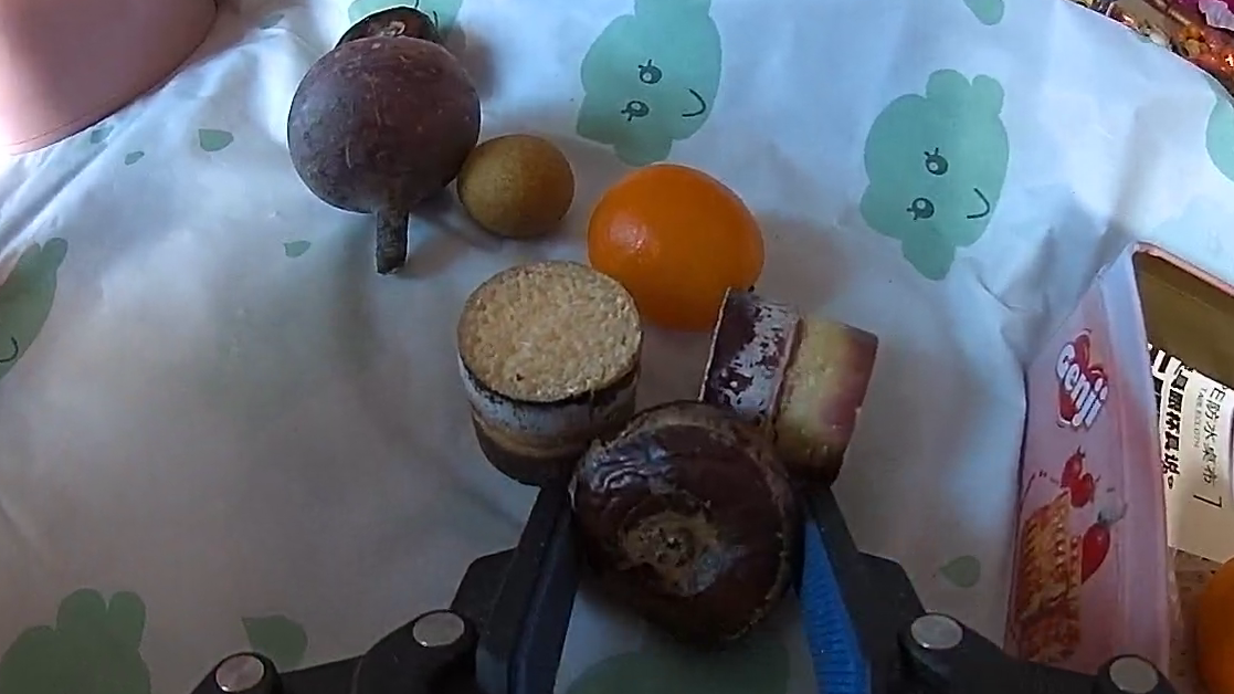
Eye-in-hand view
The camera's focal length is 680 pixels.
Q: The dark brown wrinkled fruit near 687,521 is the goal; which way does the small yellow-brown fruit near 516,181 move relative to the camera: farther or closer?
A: closer
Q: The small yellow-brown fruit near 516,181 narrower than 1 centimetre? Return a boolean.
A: False
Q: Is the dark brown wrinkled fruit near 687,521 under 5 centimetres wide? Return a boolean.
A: True
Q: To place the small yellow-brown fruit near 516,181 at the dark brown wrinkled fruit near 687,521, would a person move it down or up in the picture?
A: down
